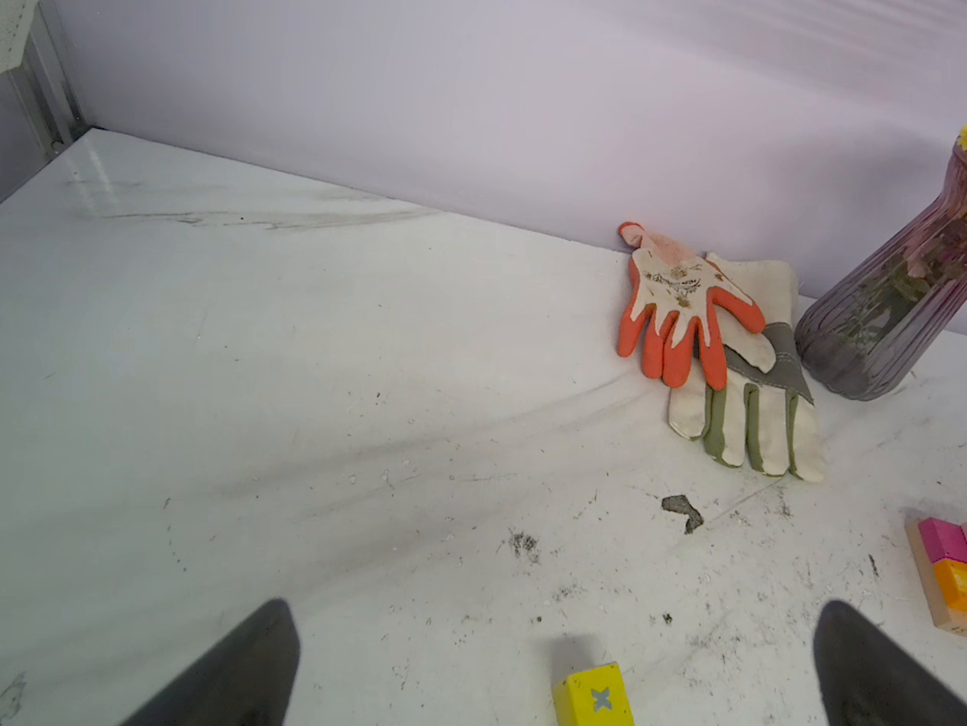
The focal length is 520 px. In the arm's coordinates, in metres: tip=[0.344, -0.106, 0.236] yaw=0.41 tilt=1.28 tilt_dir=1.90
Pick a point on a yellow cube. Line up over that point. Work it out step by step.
Yellow cube: pixel (595, 706)
Going straight down, the gripper lands: below the image
Error right in the image ~ 0.072 m
Error up in the image ~ 0.034 m
Image right, in the arm's axes = (cos(yaw), sin(yaw)) = (cos(0.41), sin(0.41)) = (0.917, 0.399)
Image up, in the arm's axes = (-sin(yaw), cos(yaw)) = (-0.399, 0.917)
Move = error right * image right + error up * image up = 0.072 * (0.917, 0.399) + 0.034 * (-0.399, 0.917) = (0.052, 0.060) m
Goal = tip + move = (0.344, -0.106) + (0.052, 0.060) = (0.396, -0.046) m
Distance to move = sqrt(0.052**2 + 0.060**2) = 0.079 m
Lined up before the move (within 0.02 m)? 0.079 >= 0.02, so no
